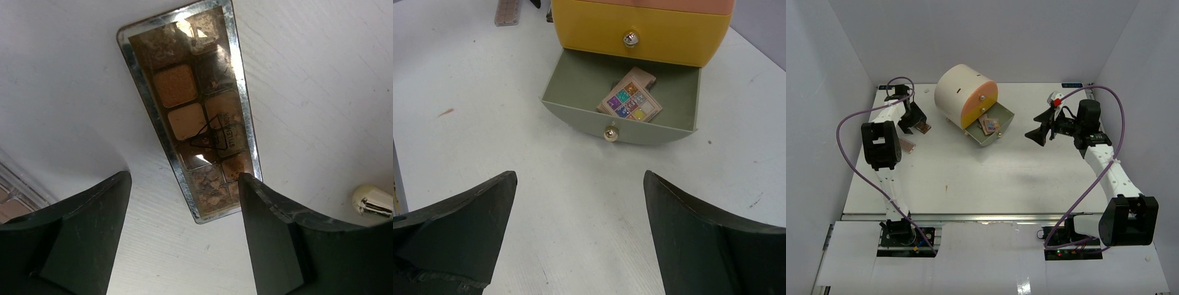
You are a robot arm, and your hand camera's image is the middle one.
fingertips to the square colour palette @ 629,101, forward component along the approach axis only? 22 cm
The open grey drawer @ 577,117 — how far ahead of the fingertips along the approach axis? 18 cm
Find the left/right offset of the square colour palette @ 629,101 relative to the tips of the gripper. 7 cm right
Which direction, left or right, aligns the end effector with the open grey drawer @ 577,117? Left
